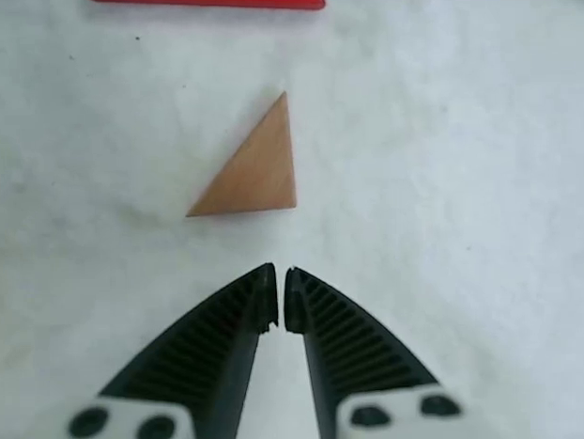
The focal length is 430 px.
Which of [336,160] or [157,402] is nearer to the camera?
[157,402]

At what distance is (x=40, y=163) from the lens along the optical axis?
147 millimetres

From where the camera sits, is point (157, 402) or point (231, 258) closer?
point (157, 402)

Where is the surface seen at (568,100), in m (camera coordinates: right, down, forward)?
(0.095, -0.041, 0.148)

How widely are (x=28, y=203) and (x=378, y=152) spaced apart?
0.409ft

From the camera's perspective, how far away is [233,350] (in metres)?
0.10

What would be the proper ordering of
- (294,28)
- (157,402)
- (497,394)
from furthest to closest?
(497,394) → (294,28) → (157,402)

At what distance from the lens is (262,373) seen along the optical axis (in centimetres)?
16.8

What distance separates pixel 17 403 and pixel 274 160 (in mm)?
140

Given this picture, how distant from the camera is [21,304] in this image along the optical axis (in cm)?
15.8

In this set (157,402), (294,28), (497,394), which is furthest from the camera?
(497,394)

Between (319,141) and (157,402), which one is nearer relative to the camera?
(157,402)

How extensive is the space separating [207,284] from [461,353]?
0.10 meters

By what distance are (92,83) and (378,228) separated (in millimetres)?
111

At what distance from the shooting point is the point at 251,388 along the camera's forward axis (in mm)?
170

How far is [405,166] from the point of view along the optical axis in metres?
0.15

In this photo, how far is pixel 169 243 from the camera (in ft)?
0.51

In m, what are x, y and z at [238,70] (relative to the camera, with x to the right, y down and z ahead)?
(-0.018, -0.050, 0.141)

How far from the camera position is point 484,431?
7.3 cm

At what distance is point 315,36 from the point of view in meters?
0.14

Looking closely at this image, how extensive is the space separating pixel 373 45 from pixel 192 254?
0.10m

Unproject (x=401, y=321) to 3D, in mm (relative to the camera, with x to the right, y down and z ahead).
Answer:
(42, 39, 165)

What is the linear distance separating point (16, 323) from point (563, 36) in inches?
8.64
